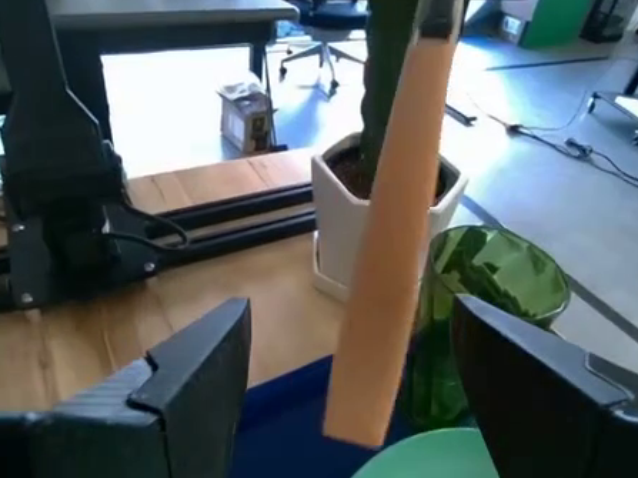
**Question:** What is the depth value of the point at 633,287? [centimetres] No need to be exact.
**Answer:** About 198 centimetres.

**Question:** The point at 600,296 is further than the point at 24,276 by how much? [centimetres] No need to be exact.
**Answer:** About 148 centimetres.

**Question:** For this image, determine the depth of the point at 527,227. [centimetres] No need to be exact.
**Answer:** About 222 centimetres.

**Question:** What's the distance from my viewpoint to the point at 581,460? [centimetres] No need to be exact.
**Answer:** About 6 centimetres.

